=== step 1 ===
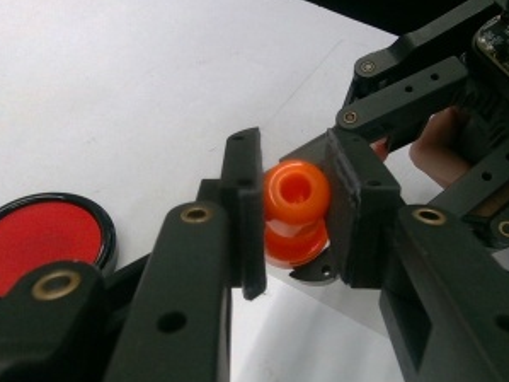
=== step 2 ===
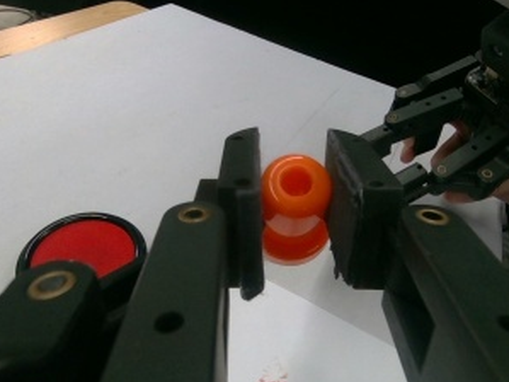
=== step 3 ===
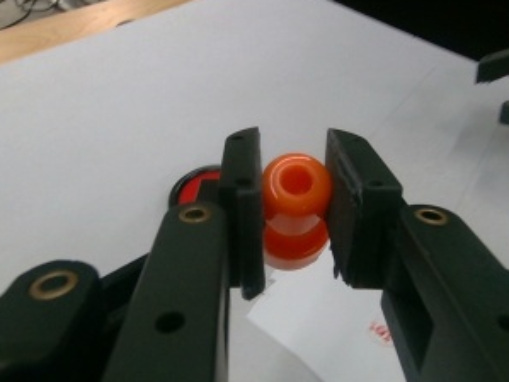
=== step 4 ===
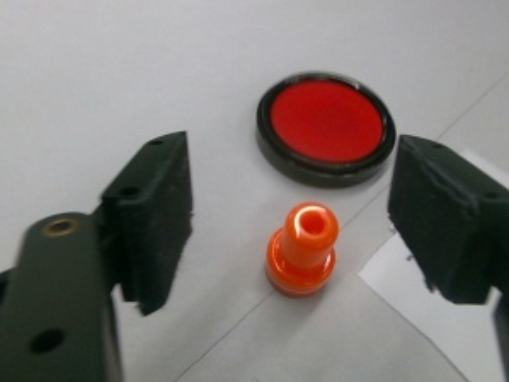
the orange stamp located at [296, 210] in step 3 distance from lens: 98 mm.
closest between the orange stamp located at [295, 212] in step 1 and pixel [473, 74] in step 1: The orange stamp located at [295, 212] in step 1.
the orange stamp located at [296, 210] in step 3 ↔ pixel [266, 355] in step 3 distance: 129 mm.
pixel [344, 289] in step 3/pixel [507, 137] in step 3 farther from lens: Pixel [507, 137] in step 3.
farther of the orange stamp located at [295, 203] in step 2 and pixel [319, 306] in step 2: Pixel [319, 306] in step 2.
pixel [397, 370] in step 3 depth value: 199 mm.
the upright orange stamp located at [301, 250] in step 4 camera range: 121 mm.
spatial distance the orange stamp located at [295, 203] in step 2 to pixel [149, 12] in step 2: 520 mm.
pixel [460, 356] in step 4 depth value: 133 mm.
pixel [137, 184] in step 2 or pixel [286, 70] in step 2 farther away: Pixel [286, 70] in step 2.
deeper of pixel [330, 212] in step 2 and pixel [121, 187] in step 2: Pixel [121, 187] in step 2.
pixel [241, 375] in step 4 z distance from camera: 126 mm.
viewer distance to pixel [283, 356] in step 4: 130 mm.
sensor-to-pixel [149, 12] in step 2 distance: 522 mm.
